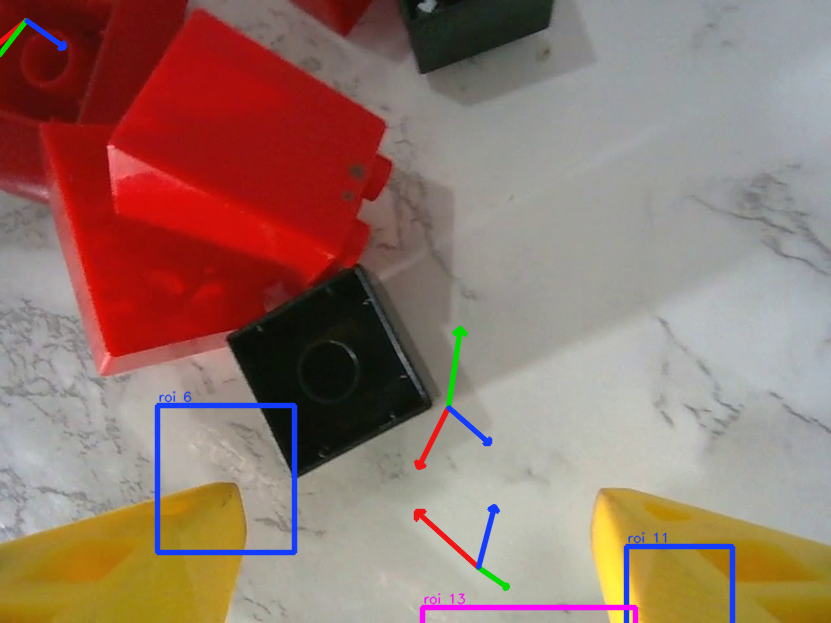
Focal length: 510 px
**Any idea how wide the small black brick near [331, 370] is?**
3.0 cm

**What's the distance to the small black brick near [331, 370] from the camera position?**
10.1 cm

